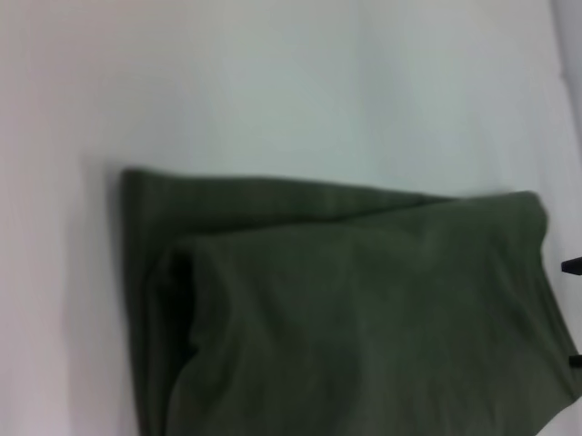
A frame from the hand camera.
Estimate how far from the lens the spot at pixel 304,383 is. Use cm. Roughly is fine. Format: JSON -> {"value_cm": 27}
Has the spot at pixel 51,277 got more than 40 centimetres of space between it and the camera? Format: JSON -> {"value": false}
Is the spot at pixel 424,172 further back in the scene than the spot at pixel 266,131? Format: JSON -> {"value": true}
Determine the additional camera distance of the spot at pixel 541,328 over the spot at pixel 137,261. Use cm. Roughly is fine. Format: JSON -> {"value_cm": 33}
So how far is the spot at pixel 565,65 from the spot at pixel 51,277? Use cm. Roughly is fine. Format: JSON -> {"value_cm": 88}
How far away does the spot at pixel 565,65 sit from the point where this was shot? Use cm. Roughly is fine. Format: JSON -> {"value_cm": 86}
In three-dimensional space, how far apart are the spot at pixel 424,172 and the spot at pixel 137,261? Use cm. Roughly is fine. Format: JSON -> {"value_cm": 28}
